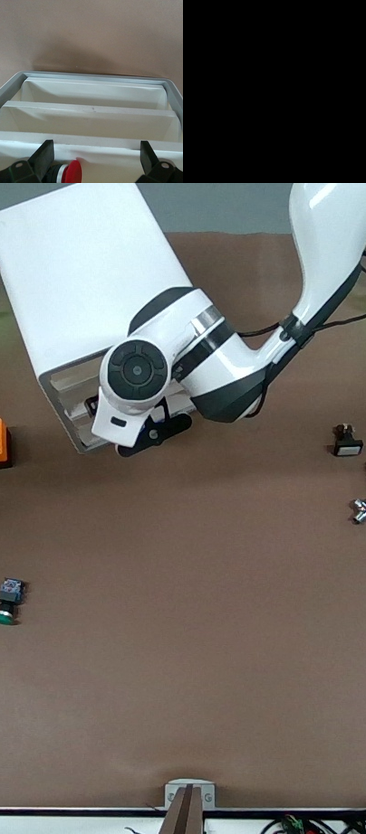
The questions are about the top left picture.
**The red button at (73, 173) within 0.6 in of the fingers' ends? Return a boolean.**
false

